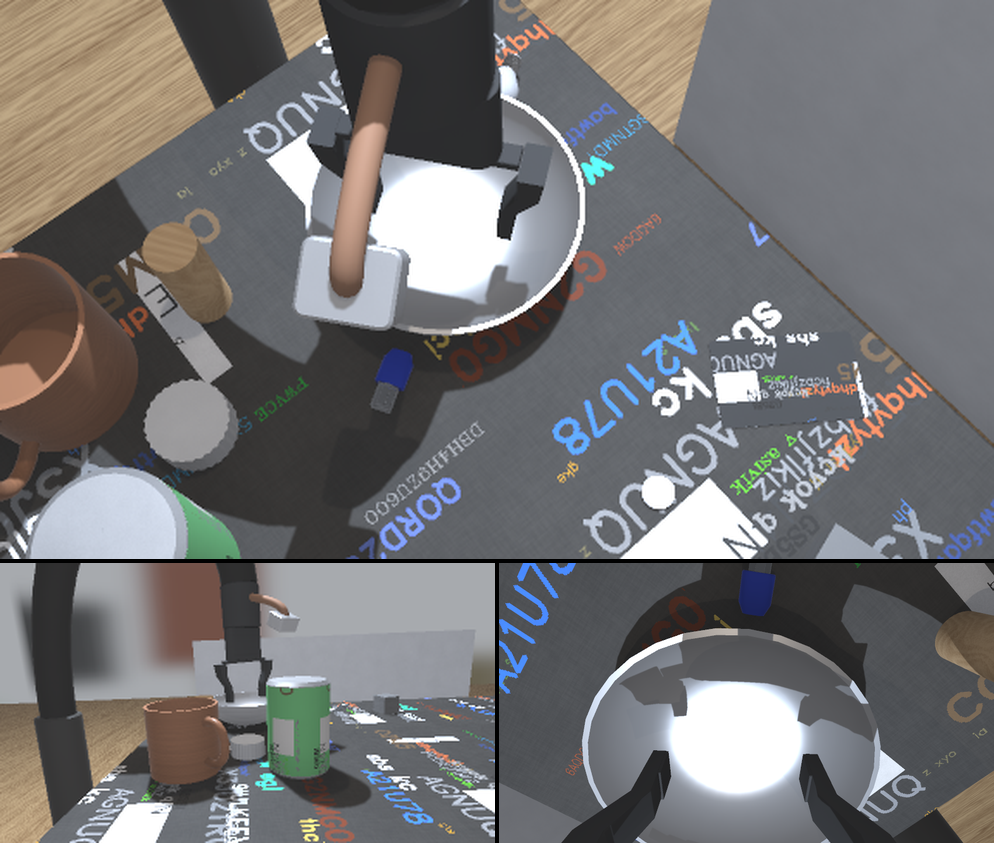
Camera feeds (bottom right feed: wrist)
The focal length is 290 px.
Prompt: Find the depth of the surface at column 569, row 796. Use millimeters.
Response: 229 millimeters

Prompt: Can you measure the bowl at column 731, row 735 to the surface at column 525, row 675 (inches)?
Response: 5.5 inches

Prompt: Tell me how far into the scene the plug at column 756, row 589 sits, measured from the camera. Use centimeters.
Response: 15.1 centimeters

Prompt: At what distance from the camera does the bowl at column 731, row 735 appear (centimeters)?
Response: 20.0 centimeters

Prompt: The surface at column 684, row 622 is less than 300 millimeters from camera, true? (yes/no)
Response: Yes

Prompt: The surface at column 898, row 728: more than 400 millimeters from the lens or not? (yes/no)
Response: No

